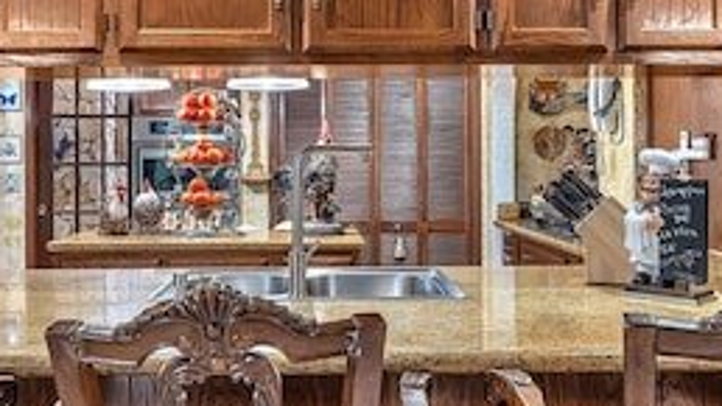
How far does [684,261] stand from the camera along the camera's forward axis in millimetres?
2153

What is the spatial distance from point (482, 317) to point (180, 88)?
4256 mm

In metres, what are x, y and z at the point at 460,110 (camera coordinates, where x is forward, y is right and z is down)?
(5.80, 0.66, -0.63)

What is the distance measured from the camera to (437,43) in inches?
89.7

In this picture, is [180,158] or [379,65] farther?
[180,158]

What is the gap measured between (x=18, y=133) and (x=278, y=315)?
518 centimetres

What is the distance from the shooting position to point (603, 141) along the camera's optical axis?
418cm

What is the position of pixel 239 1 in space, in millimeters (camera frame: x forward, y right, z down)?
(2245, -327, -541)

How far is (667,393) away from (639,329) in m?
0.73

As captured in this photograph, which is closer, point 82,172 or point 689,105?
point 689,105

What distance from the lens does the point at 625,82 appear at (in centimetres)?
369

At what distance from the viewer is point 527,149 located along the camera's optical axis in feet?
18.1

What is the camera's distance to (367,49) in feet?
7.44

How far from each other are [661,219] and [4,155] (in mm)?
4758

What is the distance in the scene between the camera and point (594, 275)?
7.67 ft

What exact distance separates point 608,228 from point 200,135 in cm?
373

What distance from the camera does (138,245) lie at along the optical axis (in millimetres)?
4294

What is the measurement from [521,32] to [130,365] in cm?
154

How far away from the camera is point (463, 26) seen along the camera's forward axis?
2.28 meters

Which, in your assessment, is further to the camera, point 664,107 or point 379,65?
point 664,107

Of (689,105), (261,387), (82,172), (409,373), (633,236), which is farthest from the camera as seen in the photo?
(82,172)

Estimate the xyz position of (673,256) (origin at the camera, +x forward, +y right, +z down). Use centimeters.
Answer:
(217, 75, 12)

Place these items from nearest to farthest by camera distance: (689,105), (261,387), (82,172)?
1. (261,387)
2. (689,105)
3. (82,172)
